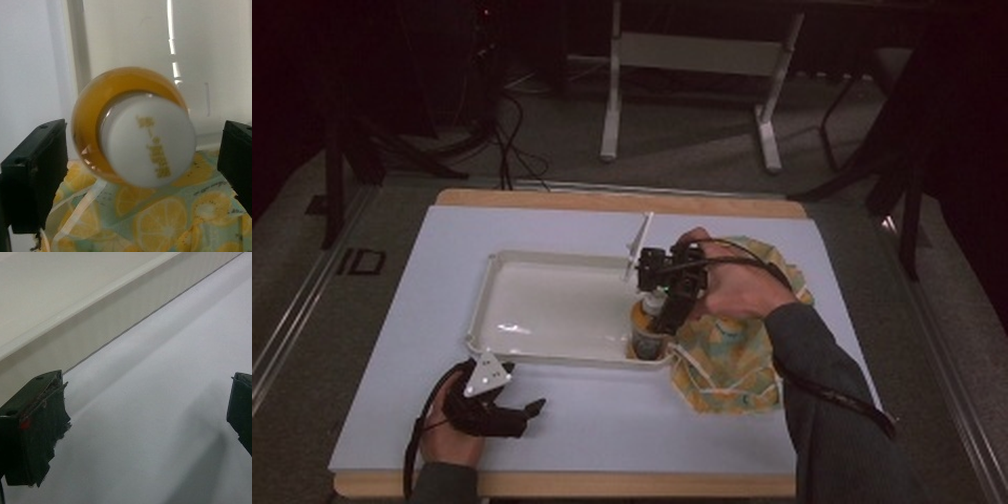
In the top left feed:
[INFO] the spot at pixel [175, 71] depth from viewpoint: 24.2 cm
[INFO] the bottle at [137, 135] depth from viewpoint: 9.8 cm
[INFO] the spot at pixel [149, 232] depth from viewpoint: 16.5 cm
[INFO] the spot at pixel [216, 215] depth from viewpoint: 20.7 cm
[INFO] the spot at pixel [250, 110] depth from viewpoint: 25.8 cm
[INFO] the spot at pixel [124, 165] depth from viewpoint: 9.9 cm
